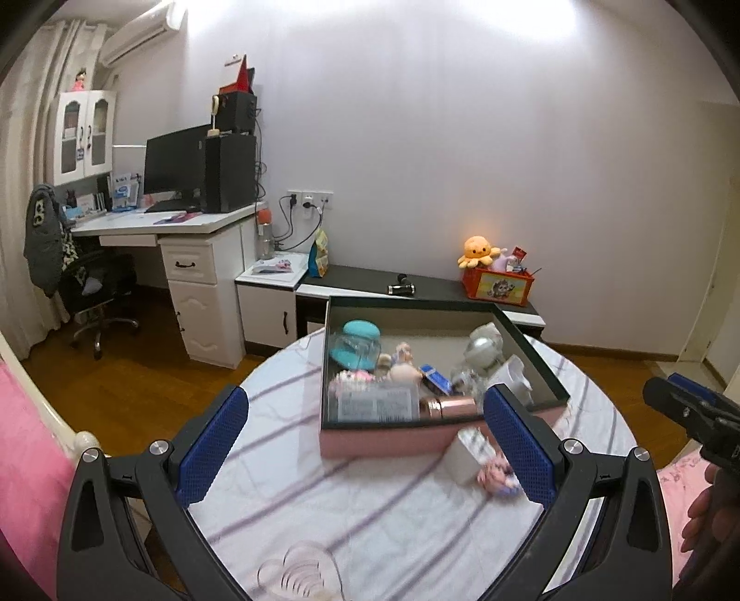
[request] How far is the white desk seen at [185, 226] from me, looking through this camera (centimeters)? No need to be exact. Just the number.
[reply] 94
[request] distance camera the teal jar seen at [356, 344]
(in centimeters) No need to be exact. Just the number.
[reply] 37
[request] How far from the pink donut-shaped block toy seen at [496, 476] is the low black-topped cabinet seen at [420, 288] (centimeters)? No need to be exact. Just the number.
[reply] 116
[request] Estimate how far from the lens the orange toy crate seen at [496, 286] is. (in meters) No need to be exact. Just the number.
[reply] 1.24
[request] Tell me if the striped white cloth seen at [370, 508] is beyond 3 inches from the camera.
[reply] Yes.
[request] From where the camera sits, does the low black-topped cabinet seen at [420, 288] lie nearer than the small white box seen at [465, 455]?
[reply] No.
